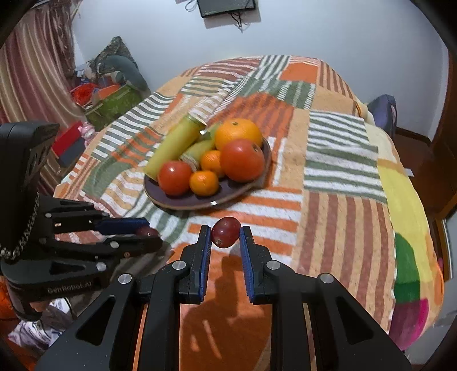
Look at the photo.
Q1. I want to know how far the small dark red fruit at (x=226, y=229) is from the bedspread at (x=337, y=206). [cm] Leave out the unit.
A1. 13.4

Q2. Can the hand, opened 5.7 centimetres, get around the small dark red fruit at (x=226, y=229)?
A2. Yep

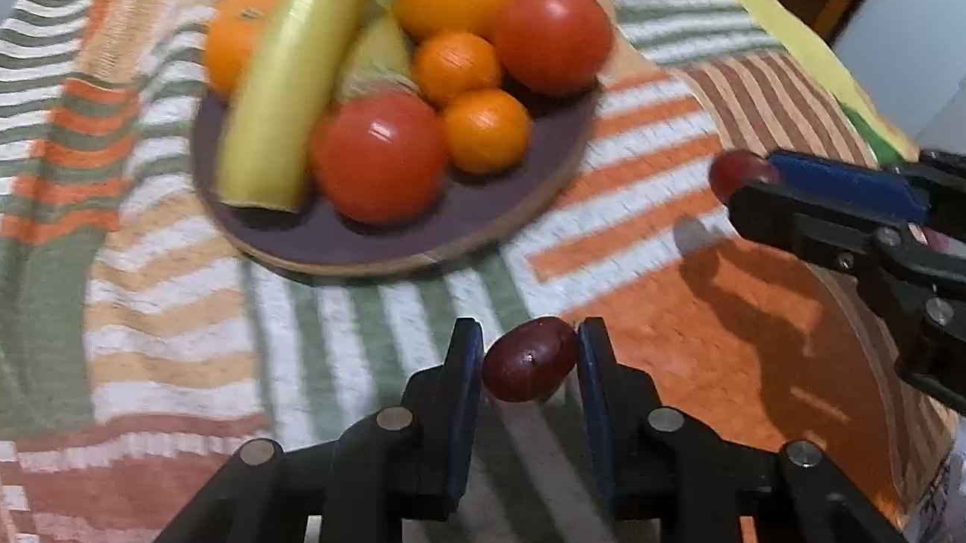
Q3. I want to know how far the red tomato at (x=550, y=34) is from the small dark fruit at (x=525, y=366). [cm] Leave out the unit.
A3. 12.0

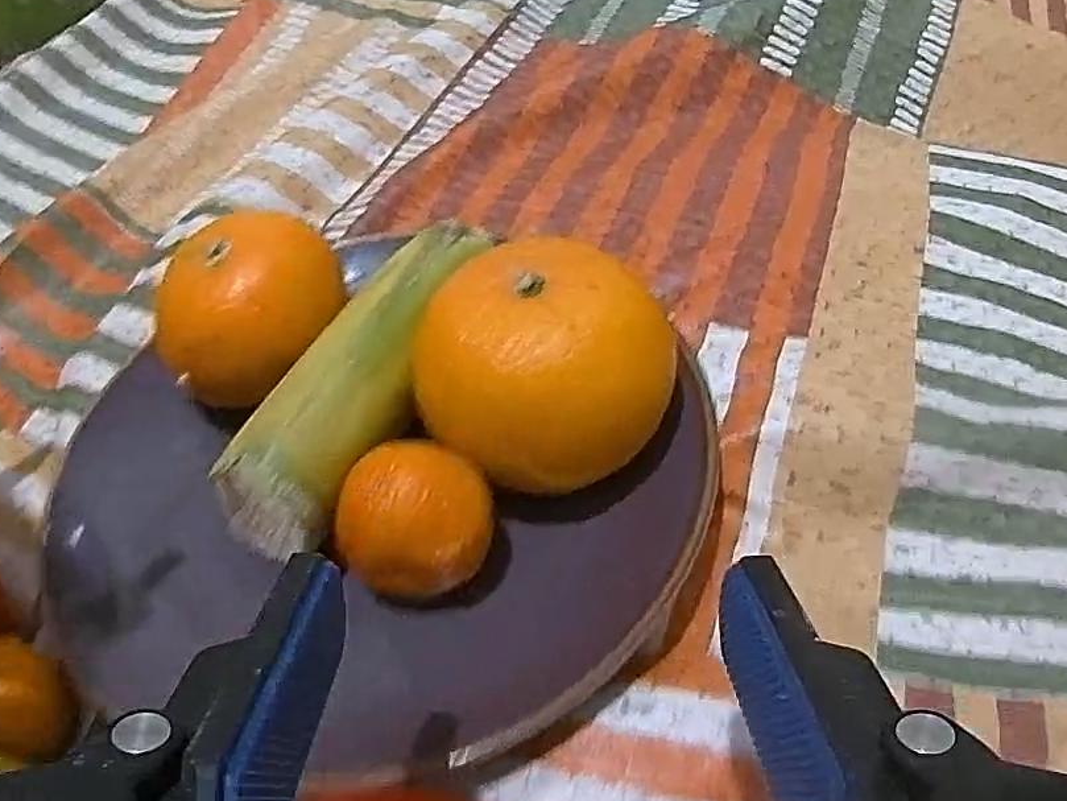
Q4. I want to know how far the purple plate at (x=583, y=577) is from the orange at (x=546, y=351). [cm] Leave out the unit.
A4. 5.4

